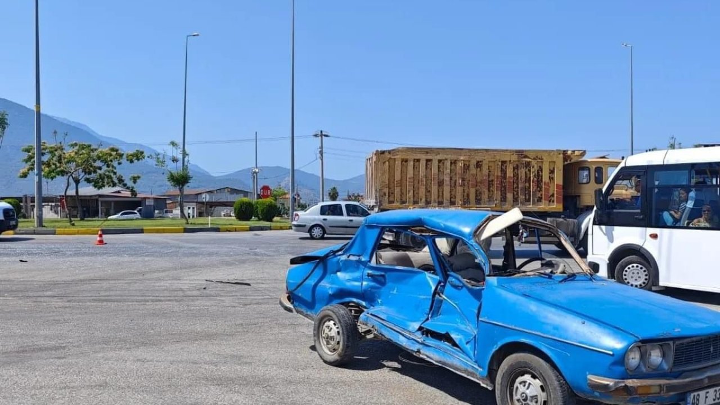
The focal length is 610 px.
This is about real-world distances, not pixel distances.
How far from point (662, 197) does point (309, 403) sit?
24.6 ft

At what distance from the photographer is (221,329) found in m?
7.68

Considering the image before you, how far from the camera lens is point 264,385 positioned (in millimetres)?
5402

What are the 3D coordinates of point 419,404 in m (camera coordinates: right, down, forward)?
(0.48, 1.62, 4.93)

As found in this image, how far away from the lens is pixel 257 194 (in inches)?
2714

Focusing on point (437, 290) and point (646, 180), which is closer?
point (437, 290)

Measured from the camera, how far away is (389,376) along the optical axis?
225 inches

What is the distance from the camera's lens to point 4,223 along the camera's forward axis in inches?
795

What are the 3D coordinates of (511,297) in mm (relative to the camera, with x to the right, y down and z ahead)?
(1103, 690, 4465)

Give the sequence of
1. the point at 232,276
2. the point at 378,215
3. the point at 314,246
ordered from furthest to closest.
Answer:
1. the point at 314,246
2. the point at 232,276
3. the point at 378,215

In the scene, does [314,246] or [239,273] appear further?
[314,246]

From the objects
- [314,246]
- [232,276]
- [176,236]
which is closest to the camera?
[232,276]

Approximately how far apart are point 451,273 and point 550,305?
3.34 feet

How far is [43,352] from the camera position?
6469mm

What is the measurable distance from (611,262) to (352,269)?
6.32 m

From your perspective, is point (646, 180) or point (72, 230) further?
point (72, 230)

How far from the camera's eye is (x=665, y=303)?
457 centimetres

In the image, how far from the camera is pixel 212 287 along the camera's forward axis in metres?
11.0

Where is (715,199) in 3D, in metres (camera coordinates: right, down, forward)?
(5.41, -0.05, 9.34)

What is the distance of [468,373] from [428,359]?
45 centimetres

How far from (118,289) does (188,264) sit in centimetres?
349

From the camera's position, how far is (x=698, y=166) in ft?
31.2

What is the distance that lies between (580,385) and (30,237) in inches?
897
